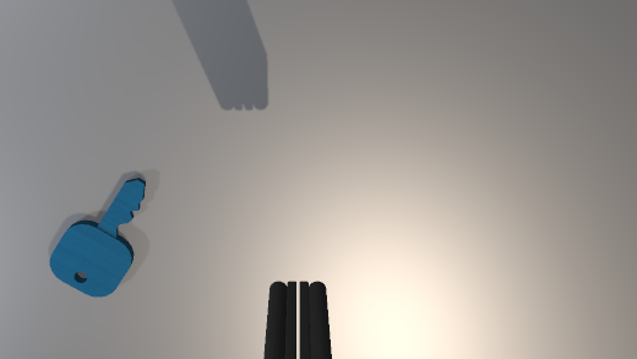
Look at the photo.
**Estimate, in the real 3D scene, the distance from the key seen at (99, 246) to point (239, 266). (Unit: centimetres) Digits only.**
4.3

**How far away does the key seen at (99, 246) sit from the point where this was shot in centimetres? Digits only.**
17.8

**Report the depth value at point (190, 64). (Unit: centimetres) Digits only.**
16.3

**How far do you reckon point (4, 302) is from point (190, 64) in centimetres? Digits only.**
10.0

**Kindly provide the distance between point (120, 105) and point (92, 139). (Unit: centimetres) Digits only.**
1.3

